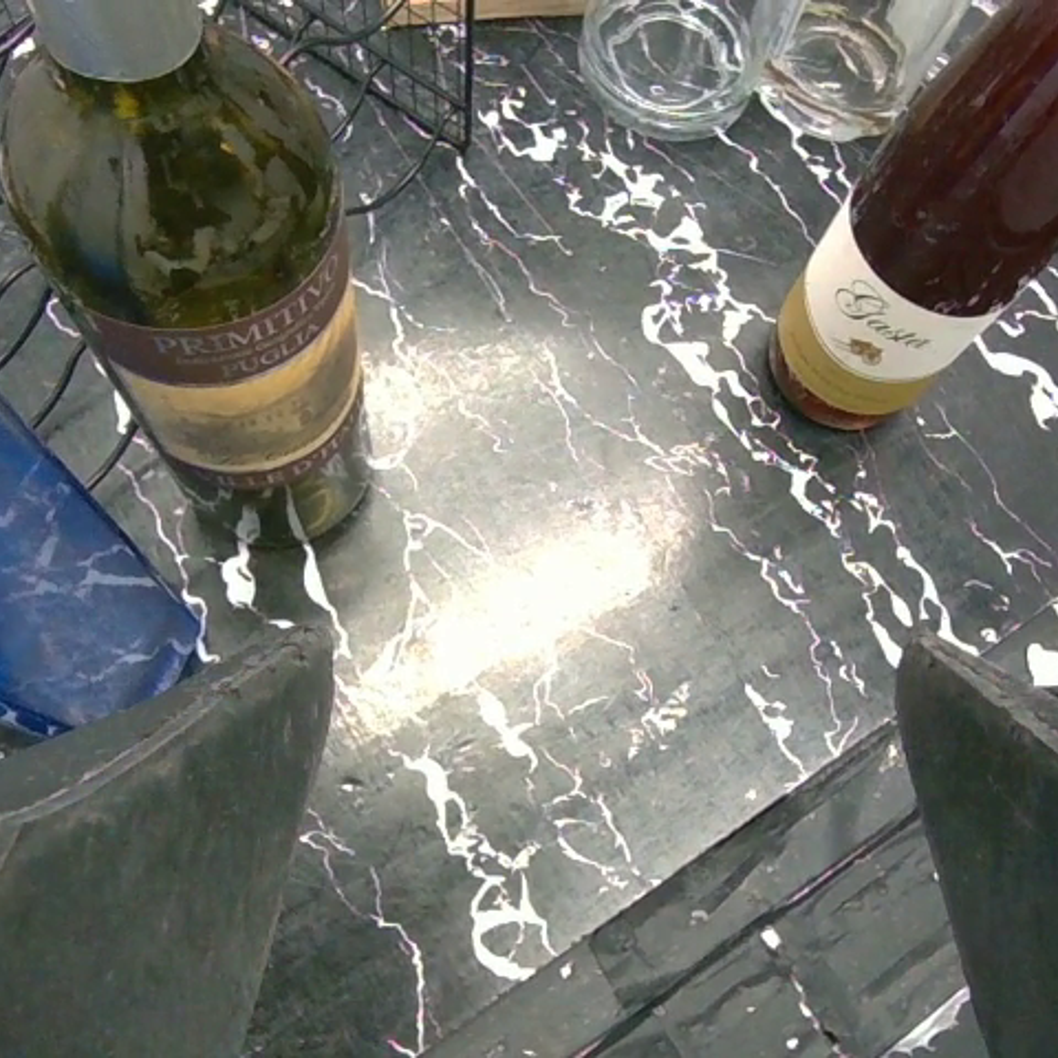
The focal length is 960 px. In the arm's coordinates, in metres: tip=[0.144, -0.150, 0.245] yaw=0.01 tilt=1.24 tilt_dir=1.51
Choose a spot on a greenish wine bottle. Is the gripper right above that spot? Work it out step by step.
Greenish wine bottle: pixel (166, 142)
Where the gripper would land: (501, 795)
Error right in the picture ~ -0.090 m
Error up in the picture ~ 0.109 m
Picture right, in the arm's axes = (cos(yaw), sin(yaw)) = (cos(0.01), sin(0.01)) = (1.000, 0.010)
Picture up, in the arm's axes = (-sin(yaw), cos(yaw)) = (-0.010, 1.000)
Move = error right * picture right + error up * picture up = -0.090 * (1.000, 0.010) + 0.109 * (-0.010, 1.000) = (-0.091, 0.108) m
Goal = tip + move = (0.144, -0.150) + (-0.091, 0.108) = (0.053, -0.042) m
Length of the move = sqrt((-0.091)**2 + 0.108**2) = 0.141 m
Lined up (within 0.02 m)? 0.141 >= 0.02, so no
